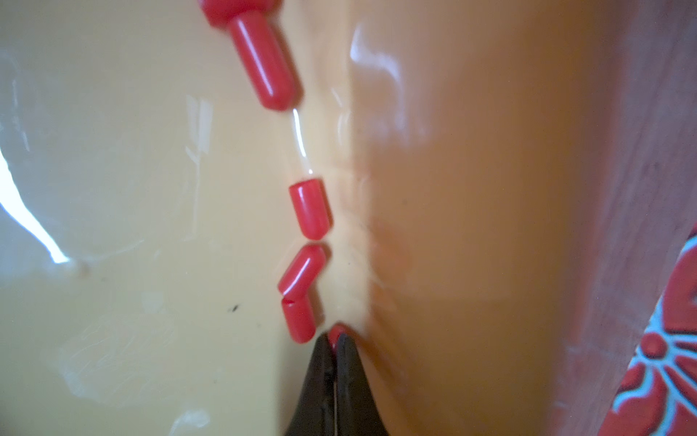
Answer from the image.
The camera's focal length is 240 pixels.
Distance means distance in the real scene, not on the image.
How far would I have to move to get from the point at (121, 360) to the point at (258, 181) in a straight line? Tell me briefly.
2.9 inches
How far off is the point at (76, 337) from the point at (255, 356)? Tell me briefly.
~2.2 inches
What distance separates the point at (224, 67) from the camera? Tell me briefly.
Maybe 2.8 inches.
